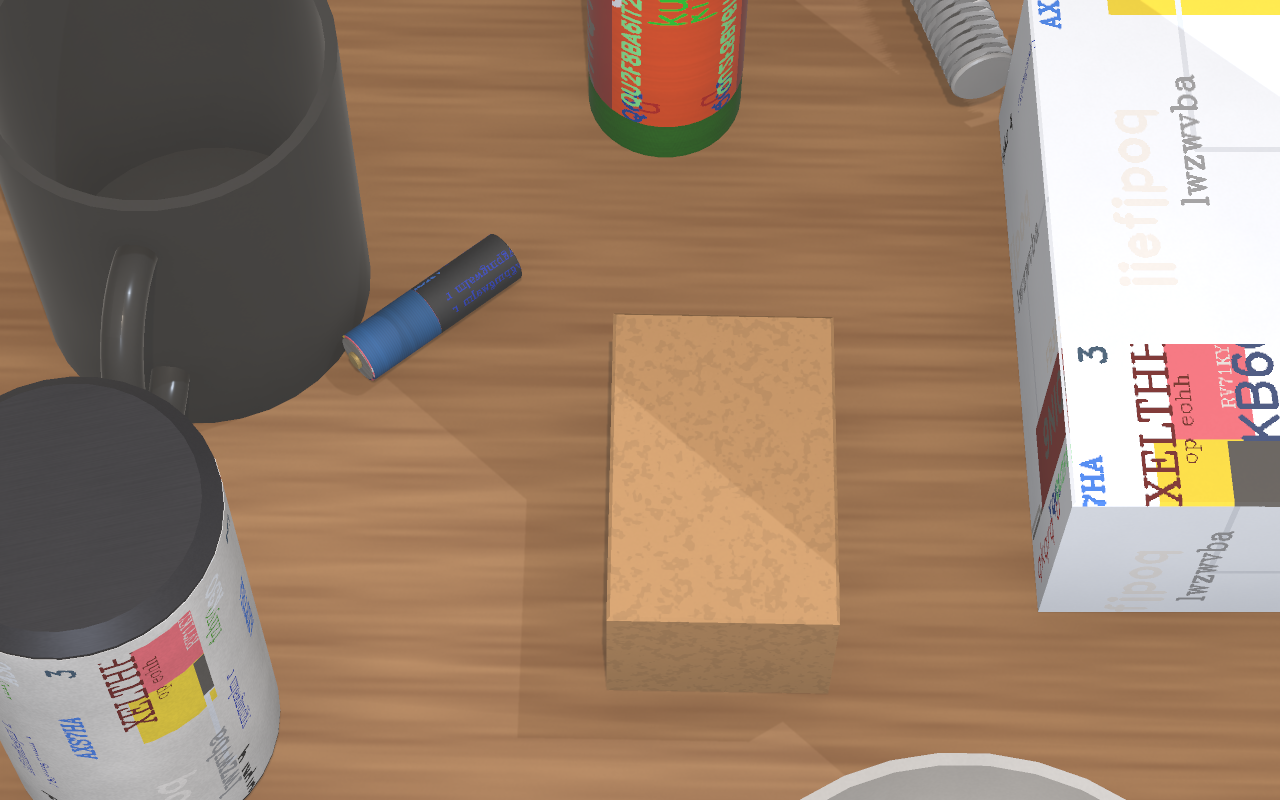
Question: What's the camera's distance to the box located at (722,504)?
Options: 113.7cm | 66.9cm
Answer: 66.9cm

Question: please estimate depth for the mug located at (177,127)
Options: 38.3cm | 27.3cm | 53.7cm | 75.4cm
Answer: 75.4cm

Question: What is the distance between the battery located at (431,307) and the surface at (431,140), measured point to point?
Options: 3.4cm | 6.3cm | 11.8cm
Answer: 6.3cm

Question: In this picture, how far from the camera is the battery located at (431,307)?
Options: 163.9cm | 73.0cm | 109.4cm
Answer: 73.0cm

Question: depth of the surface at (431,140)
Options: 144.7cm | 77.1cm
Answer: 77.1cm

